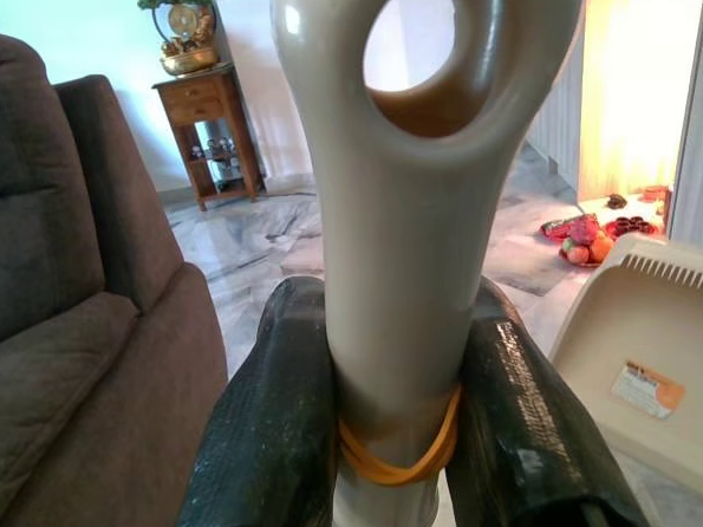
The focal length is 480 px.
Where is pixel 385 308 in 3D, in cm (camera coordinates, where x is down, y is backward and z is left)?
(0.6, -6.0, -0.4)

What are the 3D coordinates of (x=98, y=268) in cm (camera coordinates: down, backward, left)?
(0.9, -77.6, 40.9)

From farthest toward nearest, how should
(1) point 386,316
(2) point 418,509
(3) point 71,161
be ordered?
(3) point 71,161 > (2) point 418,509 > (1) point 386,316

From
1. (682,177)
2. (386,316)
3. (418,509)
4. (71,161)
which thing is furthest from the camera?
(682,177)

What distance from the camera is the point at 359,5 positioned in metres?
0.068

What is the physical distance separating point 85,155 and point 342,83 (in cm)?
84.1

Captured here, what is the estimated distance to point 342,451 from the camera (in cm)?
7.0

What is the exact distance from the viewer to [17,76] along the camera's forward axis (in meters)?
0.721

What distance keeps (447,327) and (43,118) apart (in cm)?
85.6

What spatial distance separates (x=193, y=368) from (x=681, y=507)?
2.808ft

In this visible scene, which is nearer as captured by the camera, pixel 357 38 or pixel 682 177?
pixel 357 38

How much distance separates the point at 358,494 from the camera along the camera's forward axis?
81mm

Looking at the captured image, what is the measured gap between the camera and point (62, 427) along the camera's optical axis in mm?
573

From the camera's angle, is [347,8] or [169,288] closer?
[347,8]

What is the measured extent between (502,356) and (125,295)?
32.52 inches

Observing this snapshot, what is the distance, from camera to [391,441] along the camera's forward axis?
0.232 ft

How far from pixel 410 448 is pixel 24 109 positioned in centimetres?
86.1

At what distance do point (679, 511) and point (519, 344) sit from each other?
94.3 centimetres

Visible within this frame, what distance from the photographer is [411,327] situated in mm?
61

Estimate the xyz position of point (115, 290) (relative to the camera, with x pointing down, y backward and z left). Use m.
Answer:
(0.044, -0.788, 0.388)

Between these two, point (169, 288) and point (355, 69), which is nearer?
point (355, 69)

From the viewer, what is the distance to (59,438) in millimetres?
567

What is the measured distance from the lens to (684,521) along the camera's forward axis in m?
0.756
